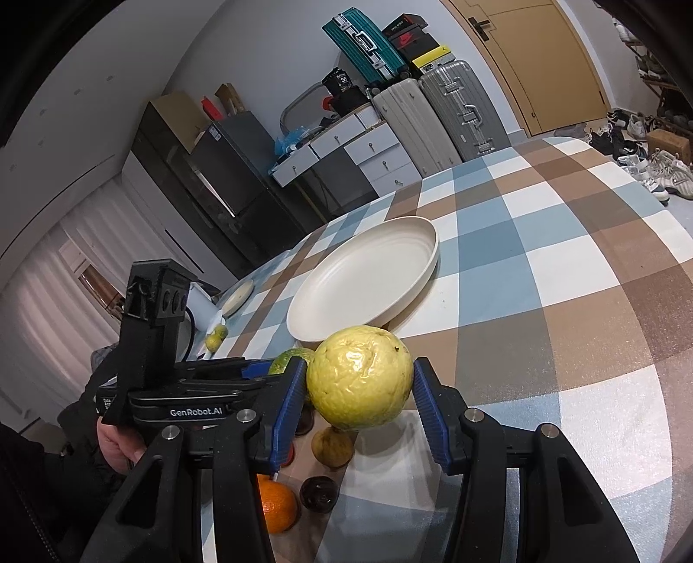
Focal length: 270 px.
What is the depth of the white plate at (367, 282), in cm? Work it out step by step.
Physical size: about 18.8 cm
Endpoints: (293, 336), (435, 230)
Size in the image = sqrt((435 - 293)^2 + (336 - 230)^2) = 177 px
Depth = focal length * physical size / size in the image = 270 * 18.8 / 177 = 28.7 cm
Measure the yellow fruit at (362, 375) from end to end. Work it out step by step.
Physical size: about 4.6 cm
Endpoints: (307, 388), (413, 365)
Size in the image = sqrt((413 - 307)^2 + (388 - 365)^2) = 108 px
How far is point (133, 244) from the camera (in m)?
2.446
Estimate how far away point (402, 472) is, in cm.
13.0
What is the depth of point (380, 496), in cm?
12.4
